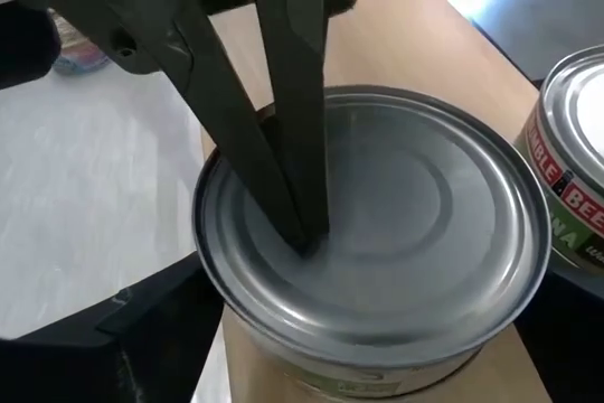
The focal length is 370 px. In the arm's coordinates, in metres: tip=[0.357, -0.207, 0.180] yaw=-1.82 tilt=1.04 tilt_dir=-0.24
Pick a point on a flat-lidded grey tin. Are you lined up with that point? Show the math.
Flat-lidded grey tin: pixel (374, 314)
Going straight down, the gripper lands at: (373, 264)
Offset right in the image ~ -0.002 m
Offset up in the image ~ -0.024 m
Image right, in the arm's axes = (cos(yaw), sin(yaw)) = (cos(-1.82), sin(-1.82)) = (-0.247, -0.969)
Image up, in the arm's axes = (-sin(yaw), cos(yaw)) = (0.969, -0.247)
Move = offset right * image right + offset up * image up = -0.002 * (-0.247, -0.969) + (-0.024) * (0.969, -0.247) = (-0.023, 0.008) m
New position = tip + move = (0.357, -0.207) + (-0.023, 0.008) = (0.334, -0.199) m
Distance to move = sqrt((-0.023)**2 + 0.008**2) = 0.024 m
Lined up (within 0.02 m)? 0.024 >= 0.02, so no
